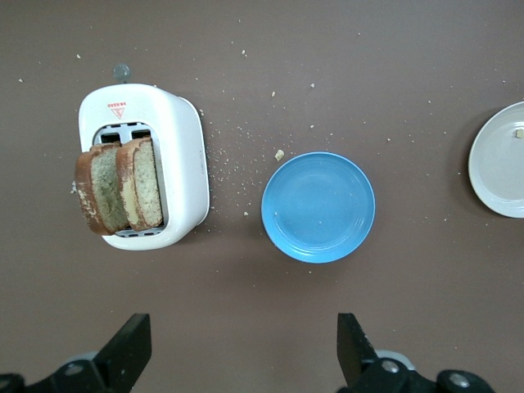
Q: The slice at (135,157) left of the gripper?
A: yep
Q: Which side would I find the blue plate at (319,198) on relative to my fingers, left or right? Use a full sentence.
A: To line up with the blue plate at (319,198), the gripper must shift right.
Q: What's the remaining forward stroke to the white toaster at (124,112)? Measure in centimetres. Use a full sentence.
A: The white toaster at (124,112) lies ahead of the gripper tips, along the gripper axis, by 25.1 centimetres.
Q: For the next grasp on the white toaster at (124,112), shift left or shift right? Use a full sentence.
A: For alignment with the white toaster at (124,112), the direction of travel is left.
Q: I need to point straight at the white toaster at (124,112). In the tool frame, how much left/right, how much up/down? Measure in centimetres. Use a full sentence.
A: Move the gripper 16.8 centimetres to the left and 15.2 centimetres up.
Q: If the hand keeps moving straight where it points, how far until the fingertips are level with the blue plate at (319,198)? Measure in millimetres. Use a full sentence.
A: In the gripper's forward direction, the gap from the tips to the blue plate at (319,198) measures 409 millimetres.
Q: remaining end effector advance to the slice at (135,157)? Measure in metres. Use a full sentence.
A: To be level with the slice at (135,157), the gripper must still advance 0.195 metres.
